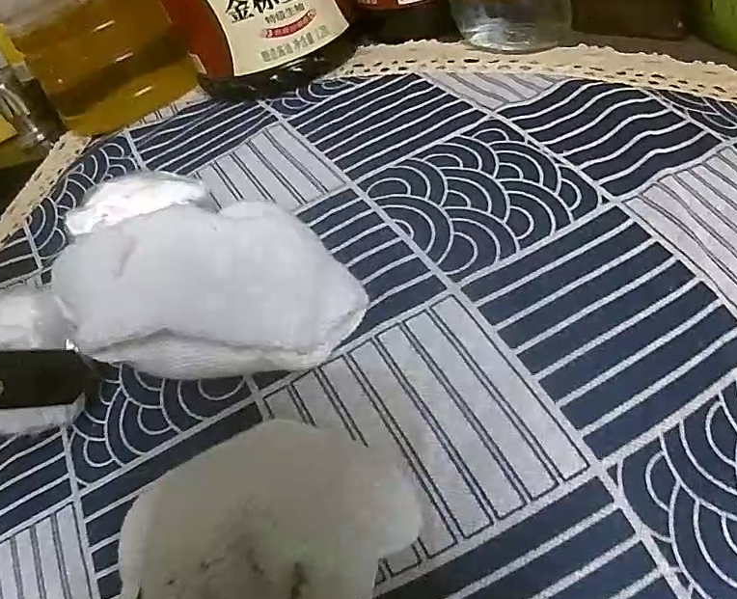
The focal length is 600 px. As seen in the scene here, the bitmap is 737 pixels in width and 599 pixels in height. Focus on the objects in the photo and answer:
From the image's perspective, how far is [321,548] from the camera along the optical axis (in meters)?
0.088

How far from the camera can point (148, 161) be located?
0.313 metres

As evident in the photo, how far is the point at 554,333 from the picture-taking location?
17.8 centimetres

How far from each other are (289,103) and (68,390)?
0.203 metres

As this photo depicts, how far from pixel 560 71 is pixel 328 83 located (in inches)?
4.93

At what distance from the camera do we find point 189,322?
0.156m

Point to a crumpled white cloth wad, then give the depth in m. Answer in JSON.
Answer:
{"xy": [258, 561], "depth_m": 0.085}

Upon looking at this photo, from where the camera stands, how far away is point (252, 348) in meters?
0.167

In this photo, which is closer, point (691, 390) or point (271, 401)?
point (691, 390)

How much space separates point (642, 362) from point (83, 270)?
168 mm

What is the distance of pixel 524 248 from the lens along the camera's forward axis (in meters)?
0.203

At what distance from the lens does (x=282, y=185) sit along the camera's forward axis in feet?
0.860

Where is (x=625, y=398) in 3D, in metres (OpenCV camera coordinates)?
(0.075, 0.024, 0.158)

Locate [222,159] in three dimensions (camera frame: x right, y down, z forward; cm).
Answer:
(-7.1, -7.4, 29.4)

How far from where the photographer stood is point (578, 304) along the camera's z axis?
0.600ft

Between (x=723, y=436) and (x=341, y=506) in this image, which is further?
(x=723, y=436)

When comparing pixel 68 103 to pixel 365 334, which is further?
pixel 68 103

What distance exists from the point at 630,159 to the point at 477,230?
0.076 metres
